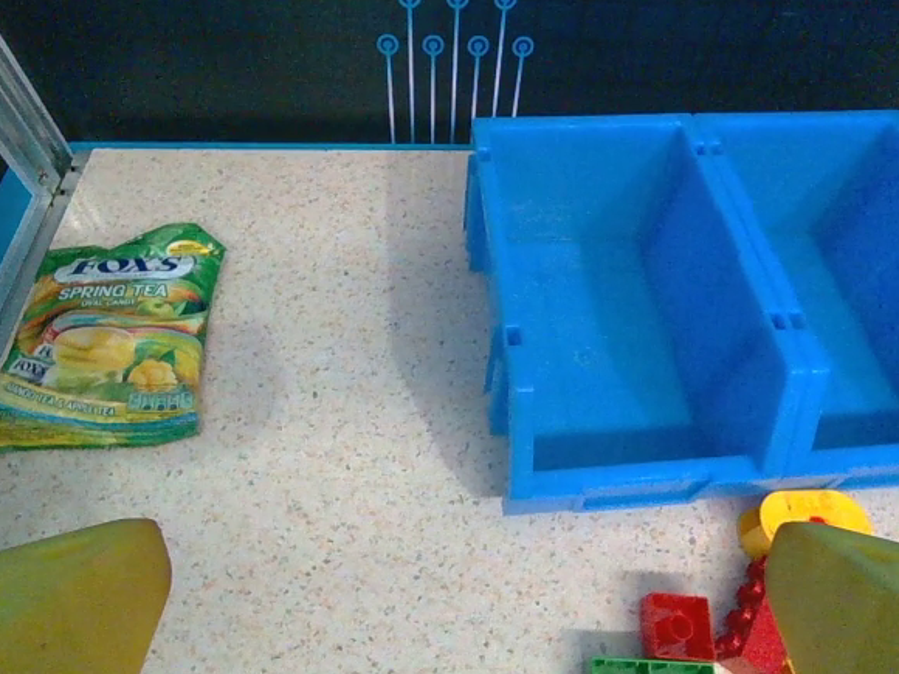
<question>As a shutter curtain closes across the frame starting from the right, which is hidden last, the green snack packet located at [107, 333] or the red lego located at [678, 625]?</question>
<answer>The green snack packet.</answer>
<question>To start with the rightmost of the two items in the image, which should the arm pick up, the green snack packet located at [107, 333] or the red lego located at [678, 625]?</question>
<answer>The red lego.</answer>
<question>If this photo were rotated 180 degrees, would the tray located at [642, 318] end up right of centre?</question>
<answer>No.</answer>
